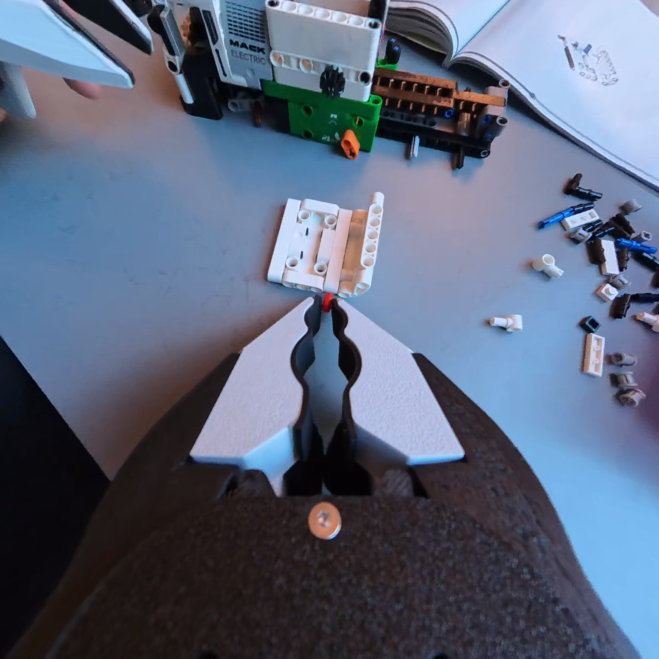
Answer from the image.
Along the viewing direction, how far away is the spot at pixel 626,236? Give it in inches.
~7.1 in
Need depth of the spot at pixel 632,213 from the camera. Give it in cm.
~19.0 cm
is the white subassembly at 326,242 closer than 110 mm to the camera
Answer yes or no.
no
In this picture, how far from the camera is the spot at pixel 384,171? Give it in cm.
~18.7 cm
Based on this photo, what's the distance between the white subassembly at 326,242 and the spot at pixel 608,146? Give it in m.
~0.227 m
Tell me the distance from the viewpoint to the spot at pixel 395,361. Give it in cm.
~9.2 cm
